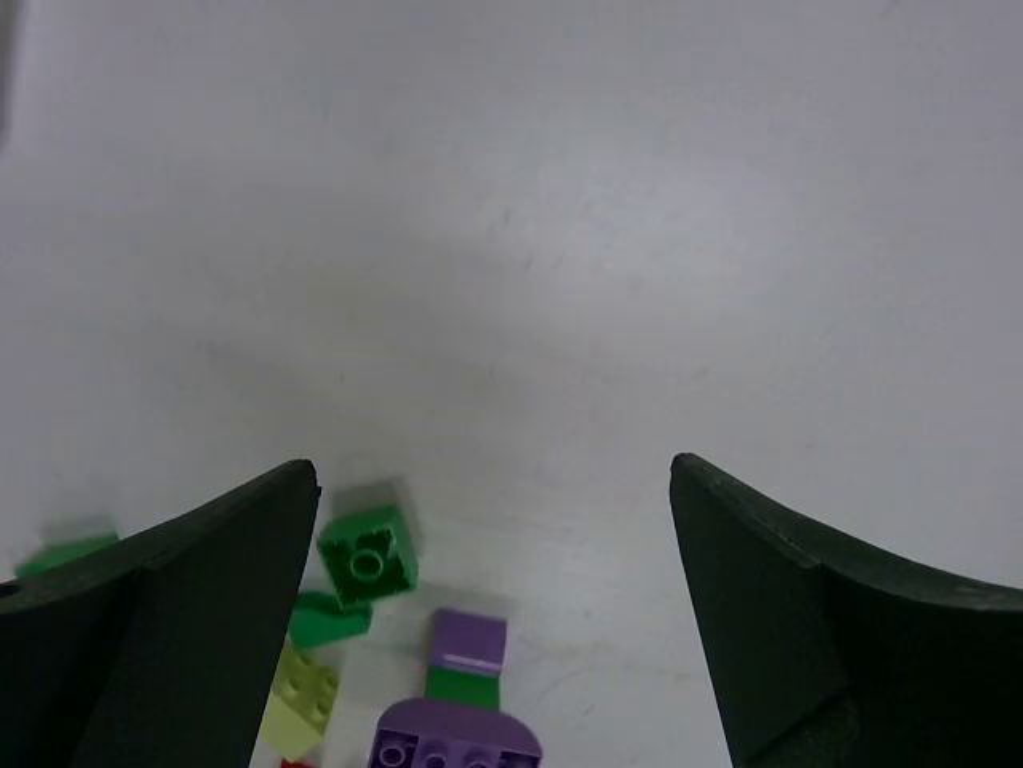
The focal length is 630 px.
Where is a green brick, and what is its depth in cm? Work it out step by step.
Pixel: (445, 684)
Endpoints: (425, 680), (499, 694)
Size in pixels = sqrt((499 - 425)^2 + (694 - 680)^2) = 75 px
Physical size: about 3.1 cm
Depth = focal length * physical size / size in pixels = 630 * 3.1 / 75 = 26.0 cm
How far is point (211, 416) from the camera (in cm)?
25.6
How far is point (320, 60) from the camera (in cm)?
22.7
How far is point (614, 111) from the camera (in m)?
0.238
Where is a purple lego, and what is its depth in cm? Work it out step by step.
Pixel: (467, 639)
Endpoints: (434, 636), (504, 650)
Size in pixels = sqrt((504 - 434)^2 + (650 - 636)^2) = 71 px
Physical size: about 3.1 cm
Depth = focal length * physical size / size in pixels = 630 * 3.1 / 71 = 27.5 cm
